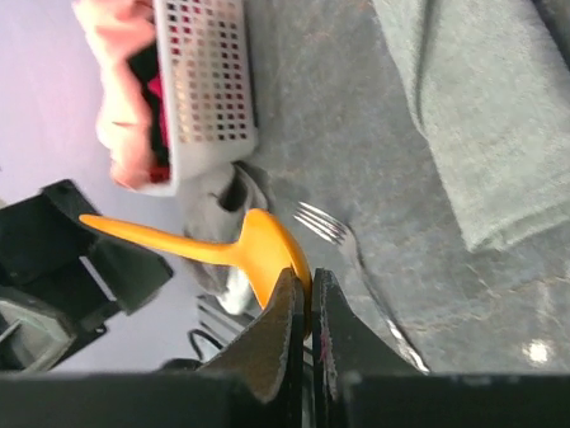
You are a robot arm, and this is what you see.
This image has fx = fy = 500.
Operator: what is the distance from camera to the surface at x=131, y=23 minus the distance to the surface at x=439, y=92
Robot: 0.272 metres
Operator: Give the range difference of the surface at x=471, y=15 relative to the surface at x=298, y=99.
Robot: -0.212 metres
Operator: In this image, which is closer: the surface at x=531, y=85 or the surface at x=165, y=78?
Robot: the surface at x=531, y=85
